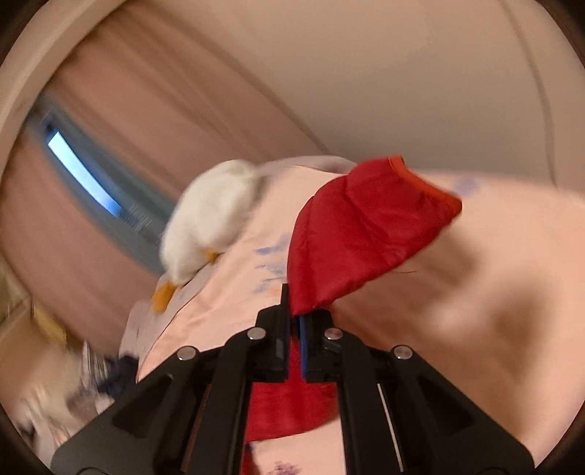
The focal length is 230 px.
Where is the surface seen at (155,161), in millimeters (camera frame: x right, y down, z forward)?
(-789, -404, 1070)

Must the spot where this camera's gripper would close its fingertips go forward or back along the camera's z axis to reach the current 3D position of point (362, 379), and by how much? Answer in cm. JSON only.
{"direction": "back", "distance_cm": 7.5}

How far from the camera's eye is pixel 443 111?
492 mm

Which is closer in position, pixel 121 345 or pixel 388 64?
pixel 388 64

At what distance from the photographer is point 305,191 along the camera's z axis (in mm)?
564

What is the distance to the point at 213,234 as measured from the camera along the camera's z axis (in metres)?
0.625

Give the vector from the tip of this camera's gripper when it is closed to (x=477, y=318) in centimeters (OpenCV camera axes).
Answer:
(15.4, 3.6, 0.1)

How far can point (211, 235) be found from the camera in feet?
2.050

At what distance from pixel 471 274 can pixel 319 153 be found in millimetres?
1319

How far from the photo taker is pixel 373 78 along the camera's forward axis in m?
0.594

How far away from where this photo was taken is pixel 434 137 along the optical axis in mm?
617

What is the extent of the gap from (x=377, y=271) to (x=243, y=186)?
24.22 inches

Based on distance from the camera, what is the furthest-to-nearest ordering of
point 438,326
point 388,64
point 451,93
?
point 388,64
point 451,93
point 438,326

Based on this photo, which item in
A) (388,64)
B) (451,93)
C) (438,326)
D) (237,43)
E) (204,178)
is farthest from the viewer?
(237,43)

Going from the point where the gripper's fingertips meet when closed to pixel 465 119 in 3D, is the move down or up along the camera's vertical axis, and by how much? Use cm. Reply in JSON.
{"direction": "up", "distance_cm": 36.2}

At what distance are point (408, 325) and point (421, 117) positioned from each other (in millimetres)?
701

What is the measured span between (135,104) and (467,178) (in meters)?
1.527

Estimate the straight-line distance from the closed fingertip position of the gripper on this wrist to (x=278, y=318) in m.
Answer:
0.038

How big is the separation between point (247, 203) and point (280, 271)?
0.291 meters

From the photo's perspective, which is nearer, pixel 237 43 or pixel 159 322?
pixel 159 322

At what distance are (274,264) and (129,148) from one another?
1.181 meters

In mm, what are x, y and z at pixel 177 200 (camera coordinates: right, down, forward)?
(-669, -184, 1175)

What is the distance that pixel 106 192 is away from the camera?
3.304 ft

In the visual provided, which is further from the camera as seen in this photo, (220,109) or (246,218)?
(220,109)

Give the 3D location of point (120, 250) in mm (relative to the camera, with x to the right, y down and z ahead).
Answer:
(-1080, 113, 1098)

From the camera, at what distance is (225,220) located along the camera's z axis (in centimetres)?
63.3

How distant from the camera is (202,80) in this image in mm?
1033
